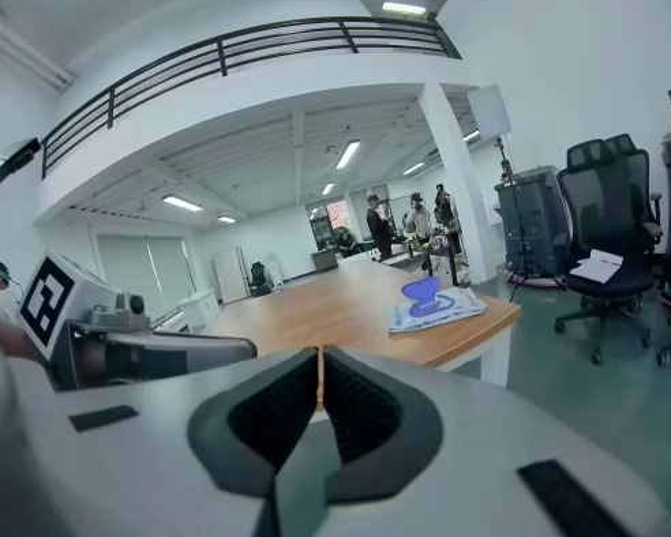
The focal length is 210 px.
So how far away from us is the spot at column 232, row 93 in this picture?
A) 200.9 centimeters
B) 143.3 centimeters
B

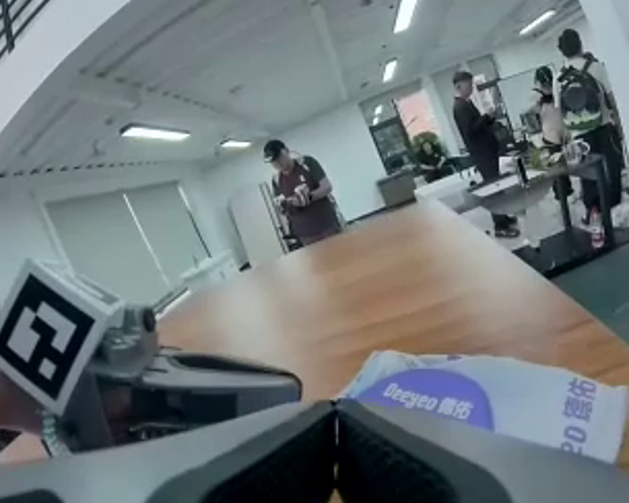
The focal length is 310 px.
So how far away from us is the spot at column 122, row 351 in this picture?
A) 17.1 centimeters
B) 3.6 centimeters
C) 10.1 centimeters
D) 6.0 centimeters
A

